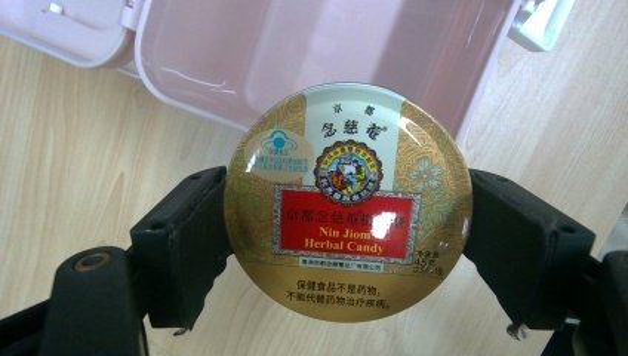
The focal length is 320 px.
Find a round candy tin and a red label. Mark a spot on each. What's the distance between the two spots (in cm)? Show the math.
Round candy tin: pixel (347, 193), depth ≈ 8.4 cm
Red label: pixel (365, 229), depth ≈ 8.6 cm
Difference in the image plane ≈ 1.1 cm
Depth difference = 8.6 - 8.4 = 0.2 cm
Distance = √(difference in the image plane² + depth difference²) = √(1.1² + 0.2²) = 1.1 cm
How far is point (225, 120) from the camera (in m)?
0.15
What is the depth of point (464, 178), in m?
0.08
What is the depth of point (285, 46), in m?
0.27
